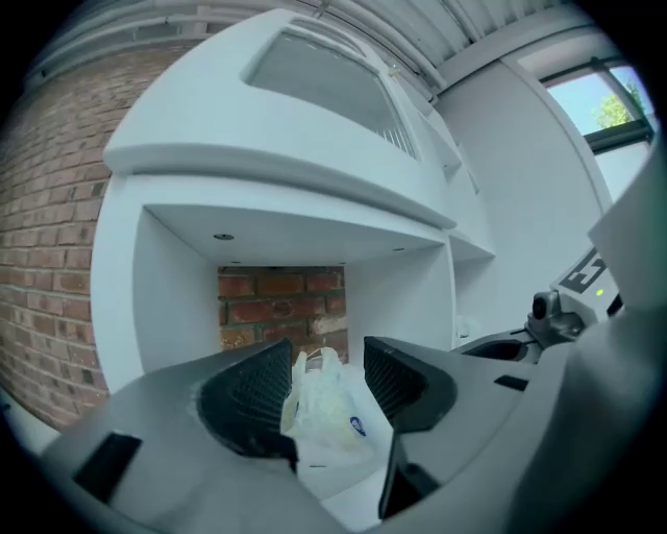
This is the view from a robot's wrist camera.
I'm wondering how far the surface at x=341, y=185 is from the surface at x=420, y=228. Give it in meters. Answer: 0.096 m.
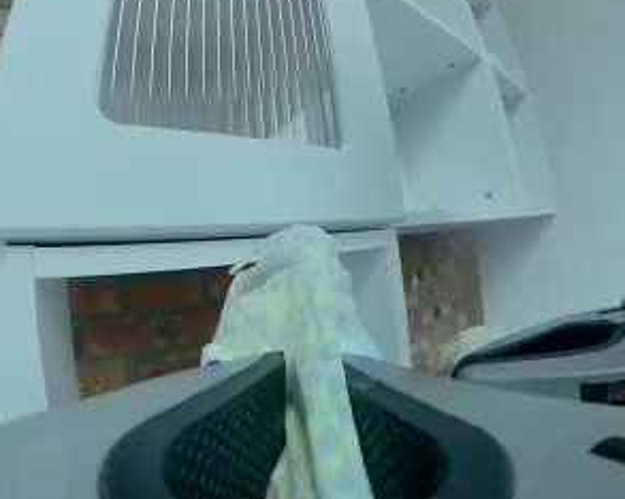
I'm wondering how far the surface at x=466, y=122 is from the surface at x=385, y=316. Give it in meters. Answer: 0.506 m.
